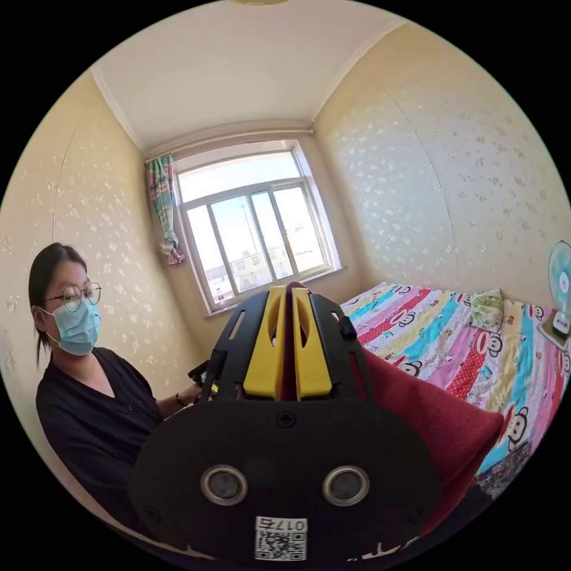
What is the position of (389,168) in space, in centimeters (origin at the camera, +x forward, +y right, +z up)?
(111.9, 96.6, 115.7)

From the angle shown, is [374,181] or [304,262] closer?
[374,181]

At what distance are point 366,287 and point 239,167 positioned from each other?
2.50m

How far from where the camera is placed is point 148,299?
47.28 inches

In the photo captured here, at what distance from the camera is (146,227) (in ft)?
4.44

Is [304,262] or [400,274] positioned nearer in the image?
[400,274]

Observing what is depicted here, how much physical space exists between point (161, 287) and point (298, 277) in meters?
1.66

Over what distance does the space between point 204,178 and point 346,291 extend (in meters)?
2.53

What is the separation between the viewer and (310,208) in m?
2.19

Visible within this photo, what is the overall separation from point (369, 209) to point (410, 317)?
4.231ft

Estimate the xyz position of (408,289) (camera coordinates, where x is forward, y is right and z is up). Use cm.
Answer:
(142.6, 124.2, 2.7)

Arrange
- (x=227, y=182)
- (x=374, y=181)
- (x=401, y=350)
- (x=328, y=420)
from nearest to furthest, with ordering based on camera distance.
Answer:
(x=328, y=420)
(x=401, y=350)
(x=374, y=181)
(x=227, y=182)

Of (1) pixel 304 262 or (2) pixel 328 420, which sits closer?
(2) pixel 328 420

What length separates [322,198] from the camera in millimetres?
1997

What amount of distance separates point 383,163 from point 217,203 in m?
1.98

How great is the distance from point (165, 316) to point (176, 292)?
438 mm

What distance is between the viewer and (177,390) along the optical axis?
45.17 inches

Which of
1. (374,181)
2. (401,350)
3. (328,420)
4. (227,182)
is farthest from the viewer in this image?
(227,182)

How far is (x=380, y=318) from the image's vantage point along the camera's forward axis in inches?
47.18

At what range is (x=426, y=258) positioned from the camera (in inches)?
47.34

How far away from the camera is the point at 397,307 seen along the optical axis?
4.060 feet

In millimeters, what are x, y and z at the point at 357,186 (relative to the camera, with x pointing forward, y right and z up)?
(1625, 835, 1238)

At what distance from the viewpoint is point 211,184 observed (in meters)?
1.85
